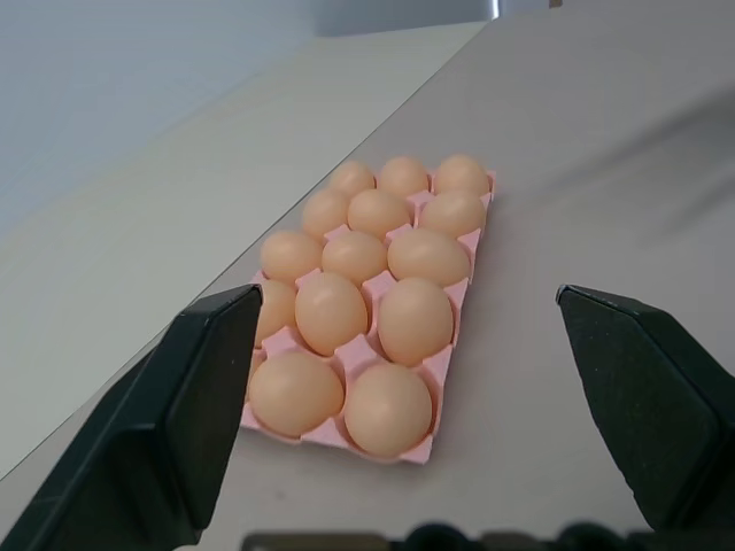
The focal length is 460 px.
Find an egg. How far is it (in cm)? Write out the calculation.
Position in the image: (415, 310)
Edges: (415, 278), (415, 364)
Size in pixels = 364 - 278 = 86 px
Real size ≈ 4.2 cm
Depth = focal length × real size / size in pixels = 460 × 4.2 / 86 = 22.5 cm
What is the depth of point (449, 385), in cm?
22.9
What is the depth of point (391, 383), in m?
0.192
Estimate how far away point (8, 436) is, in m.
0.273
